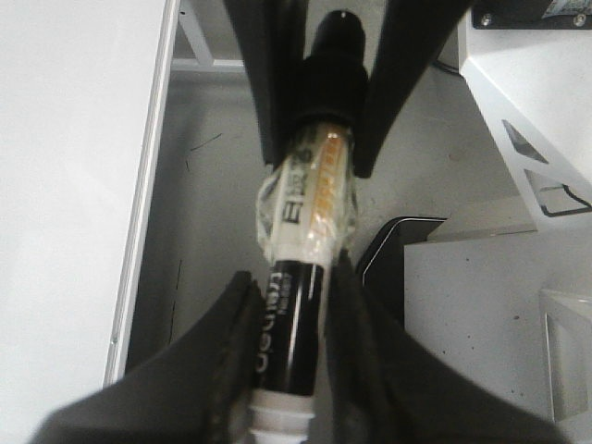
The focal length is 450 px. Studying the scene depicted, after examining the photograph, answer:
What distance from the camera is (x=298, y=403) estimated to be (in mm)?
94

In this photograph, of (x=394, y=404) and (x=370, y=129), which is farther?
(x=370, y=129)

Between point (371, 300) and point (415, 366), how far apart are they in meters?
0.026

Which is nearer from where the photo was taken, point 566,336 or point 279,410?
point 279,410

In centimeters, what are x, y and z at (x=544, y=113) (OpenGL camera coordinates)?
(19.5, 7.0, -36.1)

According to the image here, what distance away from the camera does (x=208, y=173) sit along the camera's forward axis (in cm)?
114.0

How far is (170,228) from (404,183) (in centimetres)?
58.0

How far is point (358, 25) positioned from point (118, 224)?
33.3 centimetres

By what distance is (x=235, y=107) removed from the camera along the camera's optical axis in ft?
3.915

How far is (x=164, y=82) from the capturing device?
1.475 feet

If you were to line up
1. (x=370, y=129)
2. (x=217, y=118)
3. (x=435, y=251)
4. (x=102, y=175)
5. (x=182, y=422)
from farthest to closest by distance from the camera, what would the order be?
1. (x=217, y=118)
2. (x=435, y=251)
3. (x=102, y=175)
4. (x=370, y=129)
5. (x=182, y=422)

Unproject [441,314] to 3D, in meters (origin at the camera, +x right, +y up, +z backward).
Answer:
(0.221, -0.172, -0.696)

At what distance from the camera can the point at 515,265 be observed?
54.4 cm

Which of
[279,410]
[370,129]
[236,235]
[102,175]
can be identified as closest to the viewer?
[279,410]

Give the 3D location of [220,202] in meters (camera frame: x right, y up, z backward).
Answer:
(-0.188, -0.002, -1.118)

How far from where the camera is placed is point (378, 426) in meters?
0.063

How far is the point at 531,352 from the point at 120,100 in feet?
1.630

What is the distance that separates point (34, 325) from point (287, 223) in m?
0.300

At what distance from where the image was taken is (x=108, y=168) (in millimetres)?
392

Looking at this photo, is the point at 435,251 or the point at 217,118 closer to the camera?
the point at 435,251

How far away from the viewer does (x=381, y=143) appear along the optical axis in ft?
0.389

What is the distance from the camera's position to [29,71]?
341 mm

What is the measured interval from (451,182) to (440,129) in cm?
14.2
